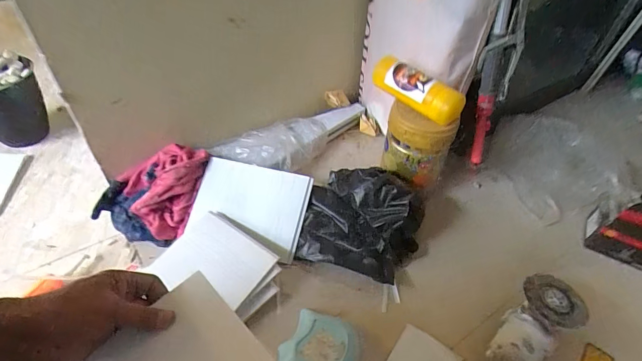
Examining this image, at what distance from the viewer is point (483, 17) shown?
2.323ft

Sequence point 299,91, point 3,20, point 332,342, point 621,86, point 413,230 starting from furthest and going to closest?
point 621,86, point 3,20, point 299,91, point 413,230, point 332,342

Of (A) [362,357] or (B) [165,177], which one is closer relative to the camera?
(A) [362,357]

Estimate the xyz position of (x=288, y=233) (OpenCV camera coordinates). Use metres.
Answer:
(-0.069, 0.111, 0.813)

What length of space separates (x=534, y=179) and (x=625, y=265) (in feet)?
0.817

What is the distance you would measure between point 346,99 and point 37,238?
2.636ft

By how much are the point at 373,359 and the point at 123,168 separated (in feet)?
1.856

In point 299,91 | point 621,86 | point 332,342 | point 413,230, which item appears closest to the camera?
point 332,342

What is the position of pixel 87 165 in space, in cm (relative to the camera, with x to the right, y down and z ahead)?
(-60.6, -4.0, 100.1)

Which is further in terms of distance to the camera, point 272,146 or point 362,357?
point 272,146

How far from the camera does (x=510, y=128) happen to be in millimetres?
1039

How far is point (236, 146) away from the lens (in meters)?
0.814

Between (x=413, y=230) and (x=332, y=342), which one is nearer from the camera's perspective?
(x=332, y=342)

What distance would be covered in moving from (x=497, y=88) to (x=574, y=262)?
1.254 feet

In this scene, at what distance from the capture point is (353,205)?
0.725 m

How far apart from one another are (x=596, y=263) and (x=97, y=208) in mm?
996

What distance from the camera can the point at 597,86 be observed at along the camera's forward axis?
1300 millimetres

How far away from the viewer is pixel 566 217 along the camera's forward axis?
84.1 centimetres

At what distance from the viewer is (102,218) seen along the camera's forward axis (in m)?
0.845

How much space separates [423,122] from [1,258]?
3.035 ft

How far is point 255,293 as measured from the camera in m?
0.629

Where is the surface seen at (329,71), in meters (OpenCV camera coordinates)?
(0.019, -0.244, 0.865)

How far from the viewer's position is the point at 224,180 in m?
0.785
